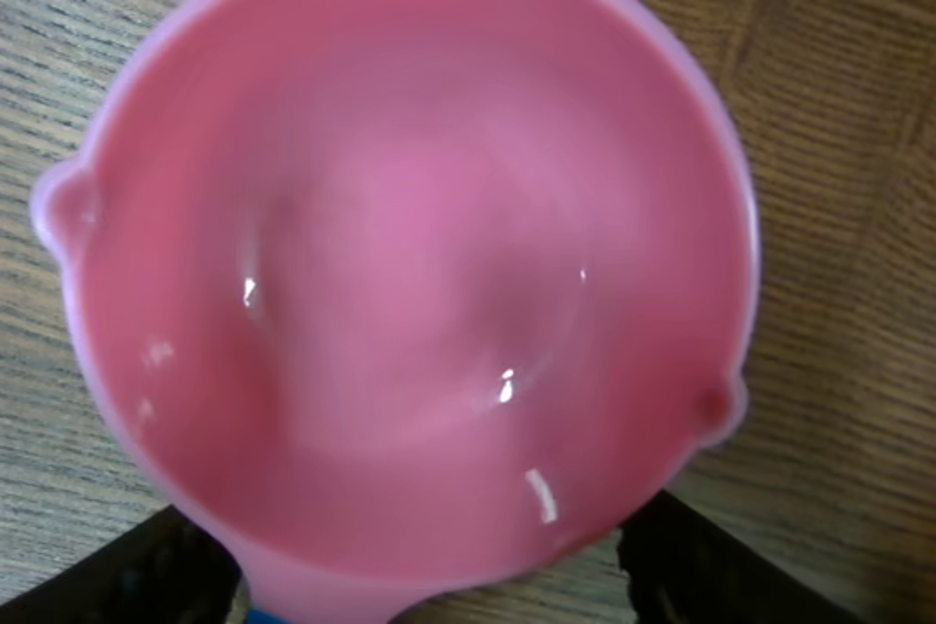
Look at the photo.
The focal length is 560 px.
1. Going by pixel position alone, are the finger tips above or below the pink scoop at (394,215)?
Below.
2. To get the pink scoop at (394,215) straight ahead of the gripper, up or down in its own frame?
Up.
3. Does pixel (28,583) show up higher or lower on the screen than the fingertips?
Lower.
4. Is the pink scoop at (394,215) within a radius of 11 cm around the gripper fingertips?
Yes.
